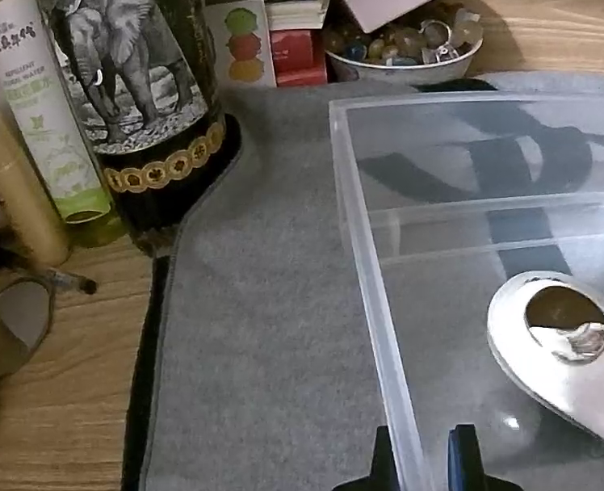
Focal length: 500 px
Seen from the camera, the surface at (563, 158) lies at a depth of 200 millimeters.
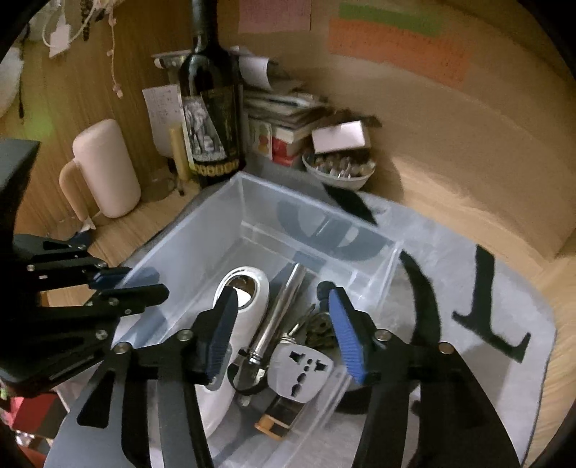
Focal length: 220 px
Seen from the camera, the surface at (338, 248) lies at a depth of 203 millimeters.
